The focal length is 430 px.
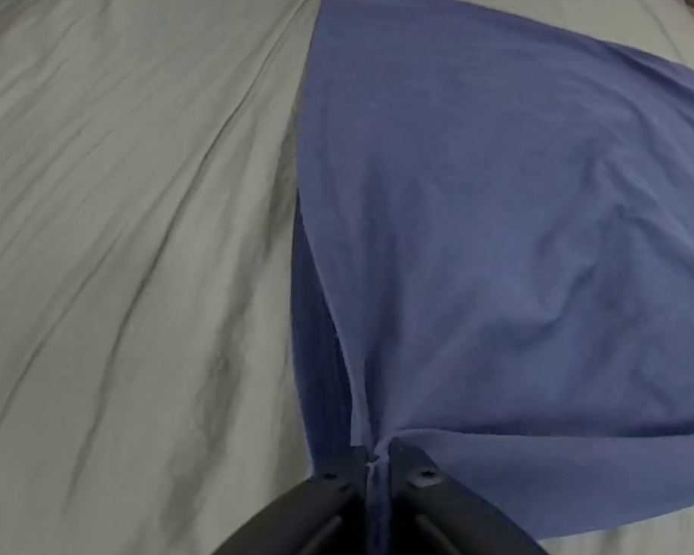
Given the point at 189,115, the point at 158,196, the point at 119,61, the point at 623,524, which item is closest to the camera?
the point at 623,524

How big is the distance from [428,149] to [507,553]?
9.49 inches

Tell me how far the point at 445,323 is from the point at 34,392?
0.670ft

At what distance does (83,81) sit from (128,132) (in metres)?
0.097

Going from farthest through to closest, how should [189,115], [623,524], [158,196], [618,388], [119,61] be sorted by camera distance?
[119,61], [189,115], [158,196], [618,388], [623,524]

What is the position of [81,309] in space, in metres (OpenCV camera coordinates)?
(-0.135, 0.016, 0.193)

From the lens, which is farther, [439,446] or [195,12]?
[195,12]

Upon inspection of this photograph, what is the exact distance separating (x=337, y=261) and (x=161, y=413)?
11.0 cm

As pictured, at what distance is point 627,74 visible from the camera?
0.363 m

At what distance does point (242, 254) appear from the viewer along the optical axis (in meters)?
0.215

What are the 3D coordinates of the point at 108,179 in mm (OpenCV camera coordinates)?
(-148, -60, 236)

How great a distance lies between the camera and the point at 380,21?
35.2 cm

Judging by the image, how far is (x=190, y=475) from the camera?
0.527ft

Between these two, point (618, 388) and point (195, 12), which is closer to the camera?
point (618, 388)

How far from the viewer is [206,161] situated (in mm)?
246

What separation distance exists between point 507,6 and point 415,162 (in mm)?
335

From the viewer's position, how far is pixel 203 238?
0.218 metres

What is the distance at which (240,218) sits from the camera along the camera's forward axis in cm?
22.6

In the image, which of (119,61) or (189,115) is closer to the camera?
(189,115)

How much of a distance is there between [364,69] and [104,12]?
0.299 meters

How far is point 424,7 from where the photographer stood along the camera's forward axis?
379 millimetres

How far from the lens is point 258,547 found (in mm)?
65

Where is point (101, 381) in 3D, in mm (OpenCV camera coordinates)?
(-115, 48, 176)
